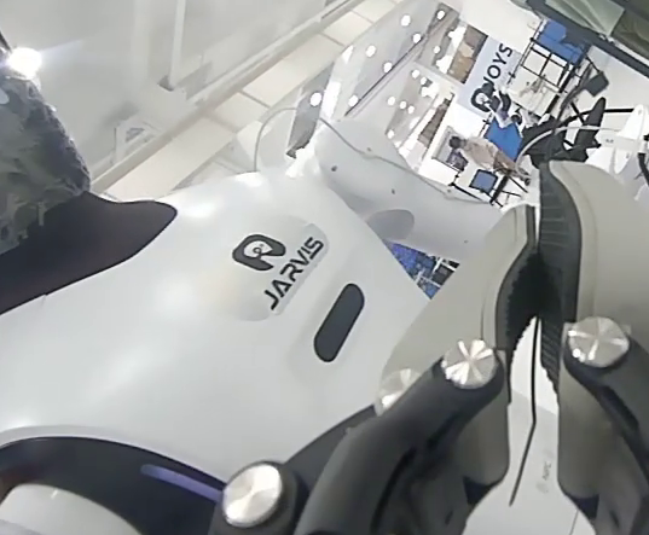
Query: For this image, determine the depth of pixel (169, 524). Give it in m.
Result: 0.425 m.
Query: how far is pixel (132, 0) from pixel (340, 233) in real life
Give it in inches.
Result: 193.1 in.
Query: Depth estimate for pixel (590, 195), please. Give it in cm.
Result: 10.0 cm.
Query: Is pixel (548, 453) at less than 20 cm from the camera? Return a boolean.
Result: False
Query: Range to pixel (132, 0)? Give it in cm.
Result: 473.1 cm.
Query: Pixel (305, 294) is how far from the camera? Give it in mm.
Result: 444 mm.
